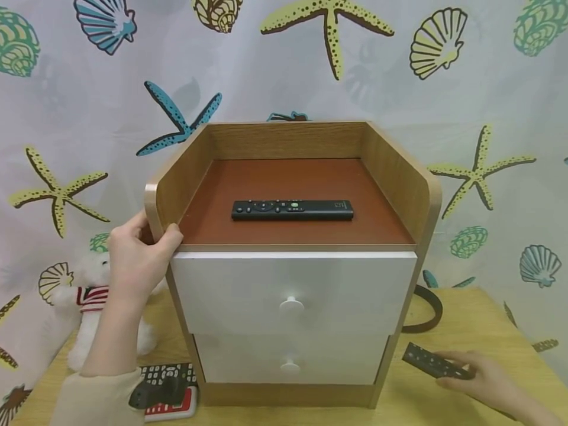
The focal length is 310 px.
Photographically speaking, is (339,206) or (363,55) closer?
(339,206)

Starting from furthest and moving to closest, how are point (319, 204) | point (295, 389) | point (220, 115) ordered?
1. point (220, 115)
2. point (295, 389)
3. point (319, 204)

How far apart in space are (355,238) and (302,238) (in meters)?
0.061

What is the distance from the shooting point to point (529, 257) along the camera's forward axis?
0.656 m

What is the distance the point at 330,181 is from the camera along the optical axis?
49.1 centimetres

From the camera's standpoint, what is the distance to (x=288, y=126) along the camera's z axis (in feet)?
1.834

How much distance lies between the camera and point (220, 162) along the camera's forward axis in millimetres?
587

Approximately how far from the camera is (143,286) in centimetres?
30.9

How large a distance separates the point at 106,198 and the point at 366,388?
0.625 metres

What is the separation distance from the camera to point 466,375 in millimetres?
496

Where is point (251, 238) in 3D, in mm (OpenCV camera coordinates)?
(-37, 32, 362)

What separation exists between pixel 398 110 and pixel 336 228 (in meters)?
0.330

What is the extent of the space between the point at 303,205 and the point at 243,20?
34.9 centimetres

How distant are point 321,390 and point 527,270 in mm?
503

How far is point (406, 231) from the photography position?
0.373m

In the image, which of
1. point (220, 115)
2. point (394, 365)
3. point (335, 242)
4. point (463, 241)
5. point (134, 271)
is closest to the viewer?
point (134, 271)

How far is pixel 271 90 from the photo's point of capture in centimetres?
54.8

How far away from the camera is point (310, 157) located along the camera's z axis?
0.593 m

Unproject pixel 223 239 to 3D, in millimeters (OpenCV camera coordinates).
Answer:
(-70, 34, 361)

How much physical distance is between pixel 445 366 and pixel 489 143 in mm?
453

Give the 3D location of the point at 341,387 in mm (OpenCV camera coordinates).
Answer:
(93, 315, 516)

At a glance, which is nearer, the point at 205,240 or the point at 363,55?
the point at 205,240

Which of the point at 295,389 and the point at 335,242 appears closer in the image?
the point at 335,242
